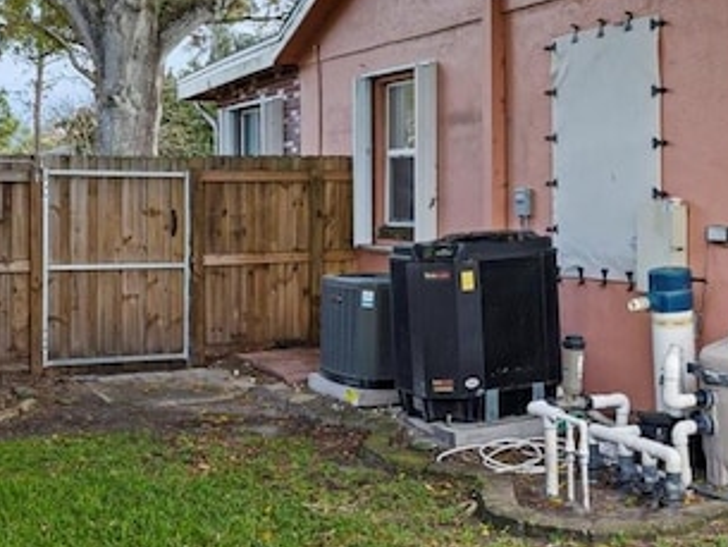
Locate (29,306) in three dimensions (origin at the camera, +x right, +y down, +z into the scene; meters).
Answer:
(-2.58, 0.25, 8.49)

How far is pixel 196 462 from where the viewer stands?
5.81m

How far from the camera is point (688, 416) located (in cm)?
511

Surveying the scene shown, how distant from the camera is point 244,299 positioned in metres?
9.21

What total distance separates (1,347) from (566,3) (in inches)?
197

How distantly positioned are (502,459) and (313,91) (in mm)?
5773

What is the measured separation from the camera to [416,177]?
8.62 m

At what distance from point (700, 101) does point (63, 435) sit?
13.5 ft

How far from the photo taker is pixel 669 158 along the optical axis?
19.6 ft

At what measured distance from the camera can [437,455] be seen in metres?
5.72

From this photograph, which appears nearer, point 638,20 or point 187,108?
point 638,20

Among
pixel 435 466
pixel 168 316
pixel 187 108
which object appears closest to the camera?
pixel 435 466

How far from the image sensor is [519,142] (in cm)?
740

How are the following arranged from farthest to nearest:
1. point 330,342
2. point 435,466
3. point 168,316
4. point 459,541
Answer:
point 168,316 > point 330,342 > point 435,466 > point 459,541

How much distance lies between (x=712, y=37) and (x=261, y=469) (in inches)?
130

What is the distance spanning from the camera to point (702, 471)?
17.3 ft

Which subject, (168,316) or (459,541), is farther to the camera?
(168,316)

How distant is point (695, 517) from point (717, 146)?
2.09m

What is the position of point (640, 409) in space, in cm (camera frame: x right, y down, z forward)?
(164, 80, 635)

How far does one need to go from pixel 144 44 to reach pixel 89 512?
10.3m

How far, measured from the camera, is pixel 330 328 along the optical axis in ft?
24.2

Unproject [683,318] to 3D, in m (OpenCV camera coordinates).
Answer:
(1.66, 0.23, 5.51)

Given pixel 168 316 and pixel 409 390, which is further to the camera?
pixel 168 316
